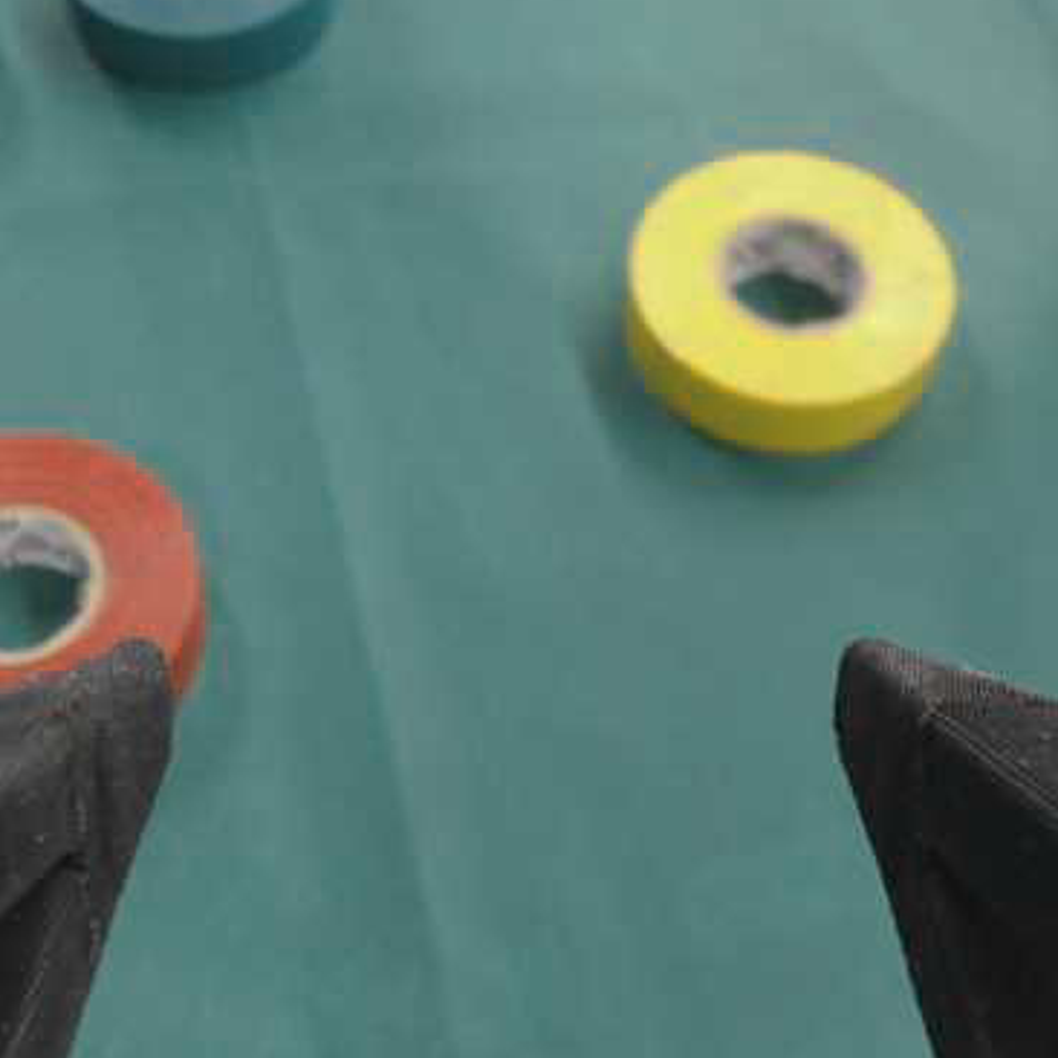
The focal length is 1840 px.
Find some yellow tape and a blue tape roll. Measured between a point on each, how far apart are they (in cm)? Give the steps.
Yellow tape: at (790, 290), depth ≈ 44.6 cm
Blue tape roll: at (180, 10), depth ≈ 46.0 cm
Offset in the image plane ≈ 16.7 cm
Depth offset = 46.0 − 44.6 = 1.4 cm
Straight-line distance = √(offset in the image plane² + depth offset²) = √(16.7² + 1.4²) = 16.8 cm
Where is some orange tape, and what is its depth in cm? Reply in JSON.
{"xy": [15, 501], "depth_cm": 38.6}
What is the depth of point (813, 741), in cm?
38.6
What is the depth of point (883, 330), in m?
0.42
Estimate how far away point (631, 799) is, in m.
0.38
